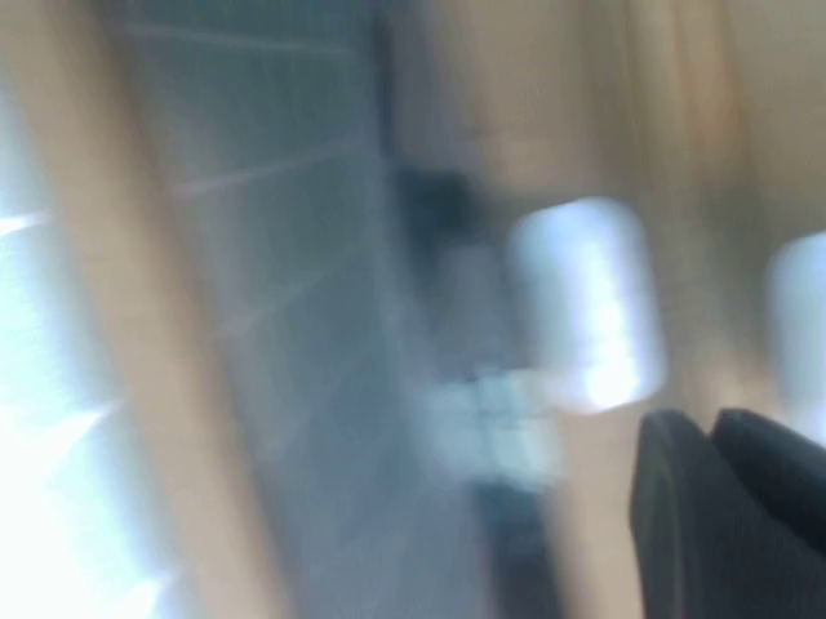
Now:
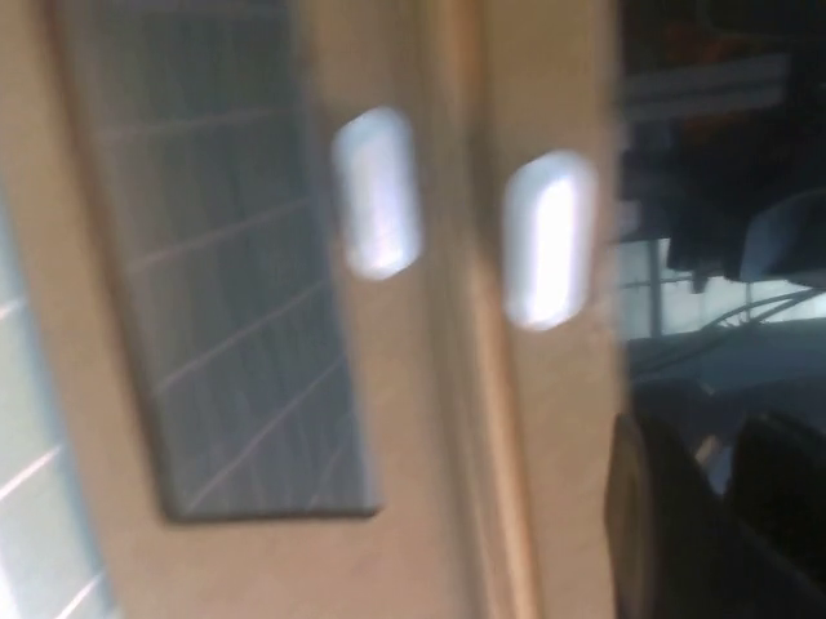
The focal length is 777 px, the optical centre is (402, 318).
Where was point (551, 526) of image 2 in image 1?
out of view
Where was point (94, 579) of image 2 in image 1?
out of view
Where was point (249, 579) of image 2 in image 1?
out of view
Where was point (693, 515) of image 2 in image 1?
on the gripper
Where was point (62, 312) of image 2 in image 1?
[178, 418]
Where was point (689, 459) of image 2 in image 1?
on the gripper
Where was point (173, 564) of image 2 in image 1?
out of view
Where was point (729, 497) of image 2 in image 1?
on the gripper
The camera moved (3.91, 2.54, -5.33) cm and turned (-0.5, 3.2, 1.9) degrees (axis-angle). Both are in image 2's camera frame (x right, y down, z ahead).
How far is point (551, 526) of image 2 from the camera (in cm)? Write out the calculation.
Match in image 1: out of view, so can't triangulate
Depth ≈ 21.9 cm
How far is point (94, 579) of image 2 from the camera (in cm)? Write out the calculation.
Match in image 1: out of view, so can't triangulate
Depth ≈ 26.7 cm
